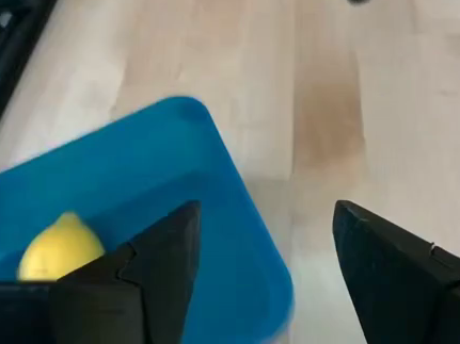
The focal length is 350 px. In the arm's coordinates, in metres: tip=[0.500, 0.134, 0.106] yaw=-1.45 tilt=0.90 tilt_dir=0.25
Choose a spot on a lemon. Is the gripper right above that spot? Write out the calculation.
Lemon: at (60, 248)
Going straight down, the gripper lands at: (278, 248)
Error right in the image: about -0.116 m
Error up in the image: about 0.010 m
Image right, in the arm's axes = (cos(yaw), sin(yaw)) = (cos(-1.45), sin(-1.45)) = (0.121, -0.993)
Image up, in the arm's axes = (-sin(yaw), cos(yaw)) = (0.993, 0.121)
Move = error right * image right + error up * image up = -0.116 * (0.121, -0.993) + 0.010 * (0.993, 0.121) = (-0.004, 0.116) m
New position = tip + move = (0.500, 0.134) + (-0.004, 0.116) = (0.496, 0.250) m
Distance to move = sqrt((-0.004)^2 + 0.116^2) = 0.116 m
Lined up (within 0.02 m)? 0.116 >= 0.02, so no
